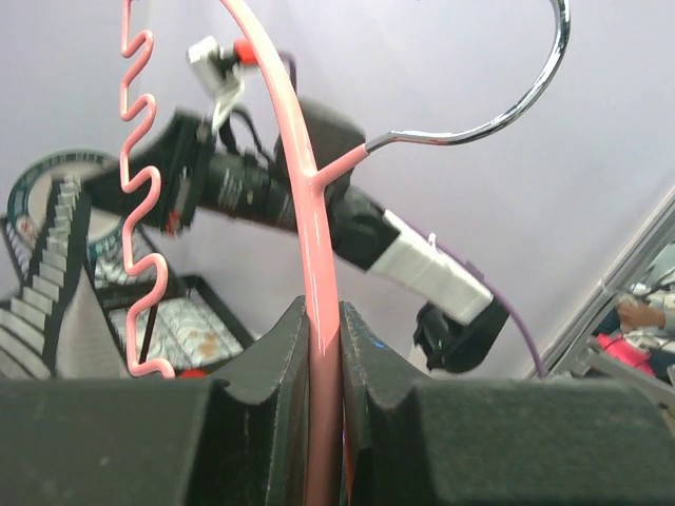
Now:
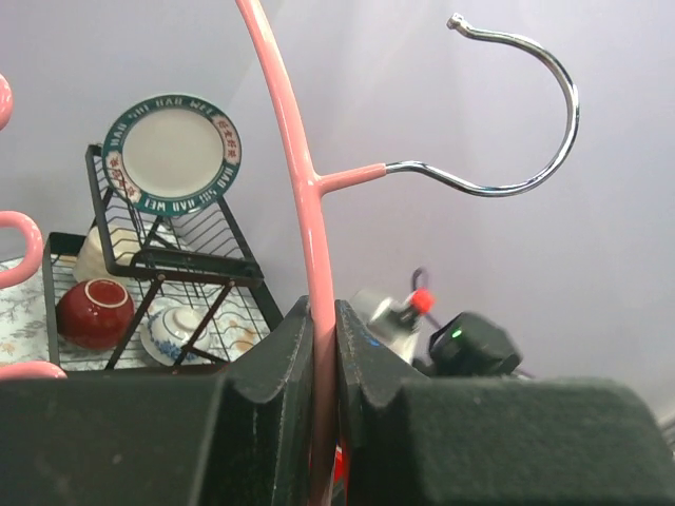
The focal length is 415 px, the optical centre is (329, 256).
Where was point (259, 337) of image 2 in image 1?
[220, 339]
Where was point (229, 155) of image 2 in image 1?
hidden
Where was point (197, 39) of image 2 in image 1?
[74, 90]
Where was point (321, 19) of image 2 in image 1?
[185, 38]
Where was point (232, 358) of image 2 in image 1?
[195, 364]
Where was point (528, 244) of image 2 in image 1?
[423, 189]
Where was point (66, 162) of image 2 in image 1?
out of view
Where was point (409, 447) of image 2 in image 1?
on the gripper
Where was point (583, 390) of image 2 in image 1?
on the gripper
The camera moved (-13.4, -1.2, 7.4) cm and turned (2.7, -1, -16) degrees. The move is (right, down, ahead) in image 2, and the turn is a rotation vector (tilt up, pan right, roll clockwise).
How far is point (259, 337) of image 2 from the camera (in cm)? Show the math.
Same point in image 1: (220, 339)
Lens distortion: small
With the camera's turn undone = (220, 339) rotated by (-2.7, 1, 16) degrees = (205, 326)
Disparity in x = 205 - 259 = -54 px
Pixels from centre = 205 - 329 = -124 px
Depth = (focal length * move right - pixels from centre * move ahead) / disparity = (415 * (-13.4) - (-124) * 7.4) / (-54) = (-5561 - (-917.6)) / (-54) = -4643.4 / (-54) = 86.0 cm
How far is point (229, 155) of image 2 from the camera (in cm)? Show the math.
Same point in image 1: hidden, so can't triangulate
Estimated depth ≈ 65.8 cm
